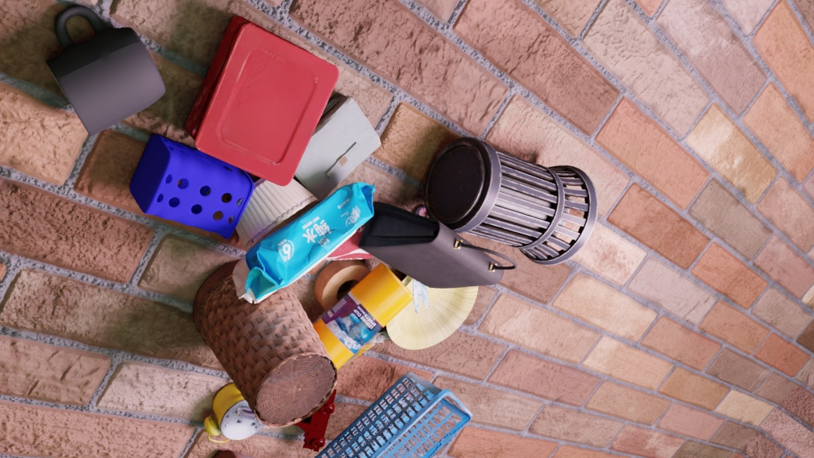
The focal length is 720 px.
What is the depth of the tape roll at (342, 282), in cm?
112.4
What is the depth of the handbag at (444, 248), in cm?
102.0
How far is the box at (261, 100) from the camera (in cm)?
83.8
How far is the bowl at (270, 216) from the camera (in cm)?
93.3
